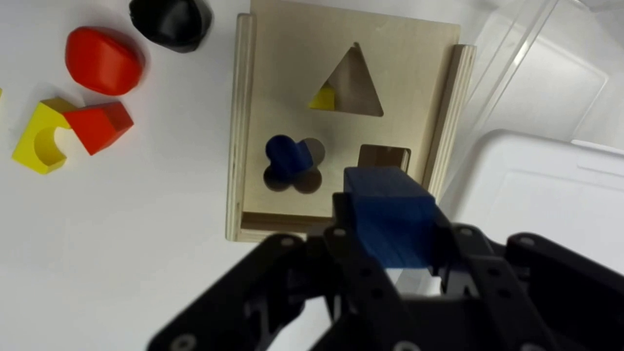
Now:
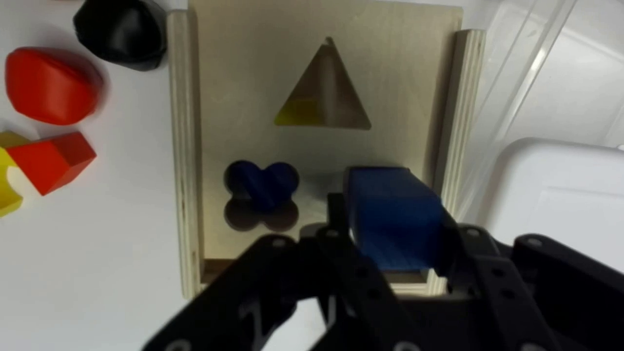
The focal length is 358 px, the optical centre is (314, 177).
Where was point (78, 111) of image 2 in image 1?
[126, 84]
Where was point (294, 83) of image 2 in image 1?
[323, 76]
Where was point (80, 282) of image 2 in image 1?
[111, 233]
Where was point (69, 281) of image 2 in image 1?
[102, 232]
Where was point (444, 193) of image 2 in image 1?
[435, 172]
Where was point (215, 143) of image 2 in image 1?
[258, 120]
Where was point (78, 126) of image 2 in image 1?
[121, 96]
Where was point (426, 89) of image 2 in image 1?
[424, 87]
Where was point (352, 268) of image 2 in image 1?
on the gripper
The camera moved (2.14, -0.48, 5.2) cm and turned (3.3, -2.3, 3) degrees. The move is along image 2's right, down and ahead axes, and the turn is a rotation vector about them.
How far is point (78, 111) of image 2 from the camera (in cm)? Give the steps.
In image 1: (126, 84)
Lens distortion: small
With the camera's turn undone = (126, 84) rotated by (-3.3, 2.3, -3) degrees = (142, 117)
Disparity in x = 142 - 78 = 64 px
Pixels from centre = 142 - 314 = -172 px
Depth = (focal length * move right - pixels from centre * move ahead) / disparity = (358 * 2.14 - (-172) * 5.2) / 64 = (766.12 - (-894.4)) / 64 = 1660.52 / 64 = 25.9 cm
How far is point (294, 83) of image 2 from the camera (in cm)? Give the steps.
In image 1: (323, 76)
Lens distortion: small
With the camera's turn undone = (323, 76) rotated by (-3.3, 2.3, -3) degrees = (332, 97)
Disparity in x = 332 - 294 = 38 px
Pixels from centre = 332 - 314 = 18 px
Depth = (focal length * move right - pixels from centre * move ahead) / disparity = (358 * 2.14 - 18 * 5.2) / 38 = (766.12 - 93.6) / 38 = 672.52 / 38 = 17.7 cm
